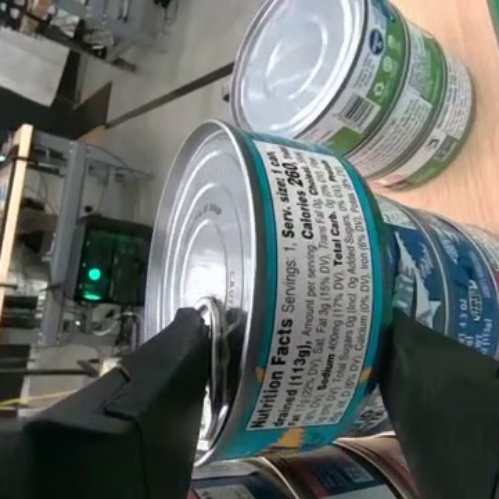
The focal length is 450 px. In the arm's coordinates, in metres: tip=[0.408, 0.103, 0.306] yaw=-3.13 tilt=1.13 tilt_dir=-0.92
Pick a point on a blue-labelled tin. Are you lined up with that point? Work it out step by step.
Blue-labelled tin: at (473, 298)
Where the gripper would land, going straight down: (289, 331)
Error right in the picture ≈ 0.017 m
Error up in the picture ≈ 0.019 m
Picture right, in the arm's axes = (cos(yaw), sin(yaw)) = (cos(-3.13), sin(-3.13)) = (-1.000, -0.012)
Picture up, in the arm's axes = (-sin(yaw), cos(yaw)) = (0.012, -1.000)
Move = error right × picture right + error up × picture up = 0.017 × (-1.000, -0.012) + 0.019 × (0.012, -1.000) = (-0.017, -0.019) m
New position = tip + move = (0.408, 0.103) + (-0.017, -0.019) = (0.391, 0.084) m
Length of the move = √((-0.017)² + (-0.019)²) = 0.025 m
Lined up (within 0.02 m)? 0.025 ≥ 0.02, so no
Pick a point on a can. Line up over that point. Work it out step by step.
Can: at (269, 241)
Where the gripper would land, going straight down: (289, 331)
Error right in the picture ≈ 0.021 m (measured in the arm's xy plane; from this camera angle, the point appears left of the landing spot)
Error up in the picture ≈ 0.009 m
Picture right, in the arm's axes = (cos(yaw), sin(yaw)) = (cos(-3.13), sin(-3.13)) = (-1.000, -0.012)
Picture up, in the arm's axes = (-sin(yaw), cos(yaw)) = (0.012, -1.000)
Move = error right × picture right + error up × picture up = 0.021 × (-1.000, -0.012) + 0.009 × (0.012, -1.000) = (-0.021, -0.009) m
New position = tip + move = (0.408, 0.103) + (-0.021, -0.009) = (0.387, 0.094) m
Length of the move = √((-0.021)² + (-0.009)²) = 0.023 m
Lined up already (within 0.02 m)? 0.023 ≥ 0.02, so no
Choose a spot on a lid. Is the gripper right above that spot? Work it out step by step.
Lid: at (297, 50)
Where the gripper would land, going straight down: (289, 331)
Error right in the picture ≈ -0.020 m
Error up in the picture ≈ 0.143 m
Picture right, in the arm's axes = (cos(yaw), sin(yaw)) = (cos(-3.13), sin(-3.13)) = (-1.000, -0.012)
Picture up, in the arm's axes = (-sin(yaw), cos(yaw)) = (0.012, -1.000)
Move = error right × picture right + error up × picture up = -0.020 × (-1.000, -0.012) + 0.143 × (0.012, -1.000) = (0.022, -0.143) m
New position = tip + move = (0.408, 0.103) + (0.022, -0.143) = (0.430, -0.040) m
Length of the move = √(0.022² + (-0.143)²) = 0.145 m
Lined up (within 0.02 m)? 0.145 ≥ 0.02, so no
